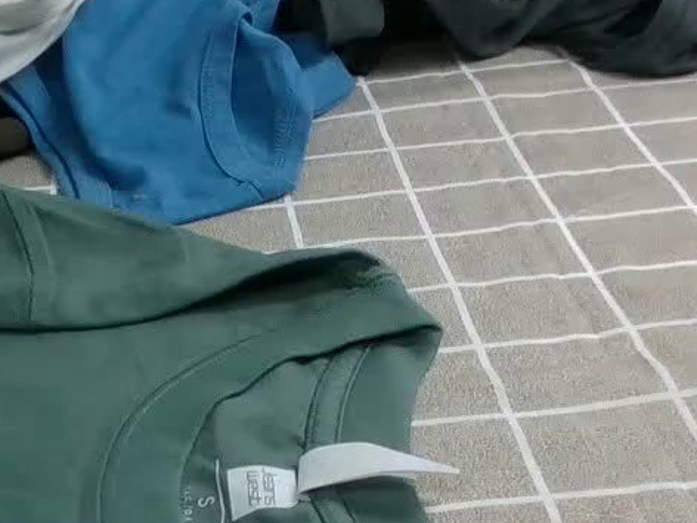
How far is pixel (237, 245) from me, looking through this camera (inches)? It's about 20.1 in away.
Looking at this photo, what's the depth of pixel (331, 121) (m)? Around 0.607 m.
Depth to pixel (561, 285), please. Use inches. It's about 18.8 in away.
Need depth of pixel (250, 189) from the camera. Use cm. I'd say 54.6 cm.
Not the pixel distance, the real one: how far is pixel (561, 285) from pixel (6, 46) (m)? Looks like 0.263 m.
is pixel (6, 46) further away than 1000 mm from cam no
